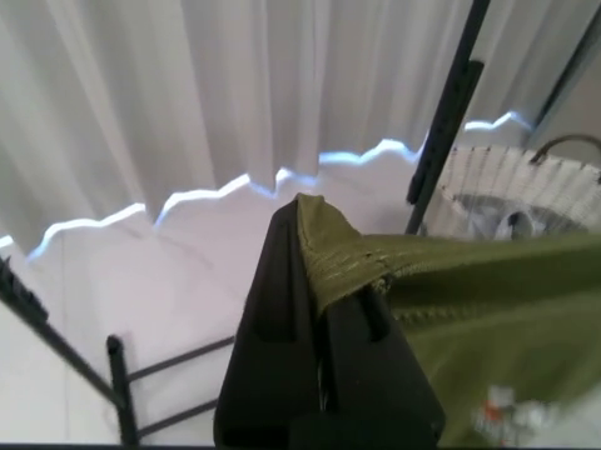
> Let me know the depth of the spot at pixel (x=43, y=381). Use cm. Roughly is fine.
Close to 98 centimeters.
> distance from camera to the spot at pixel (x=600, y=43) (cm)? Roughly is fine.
136 centimeters.
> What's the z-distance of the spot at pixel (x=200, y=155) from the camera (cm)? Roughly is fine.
Approximately 131 centimeters.
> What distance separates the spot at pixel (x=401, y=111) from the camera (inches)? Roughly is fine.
Around 59 inches.
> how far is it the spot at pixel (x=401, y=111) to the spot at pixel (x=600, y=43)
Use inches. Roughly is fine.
It's about 25 inches.
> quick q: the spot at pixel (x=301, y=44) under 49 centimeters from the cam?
No
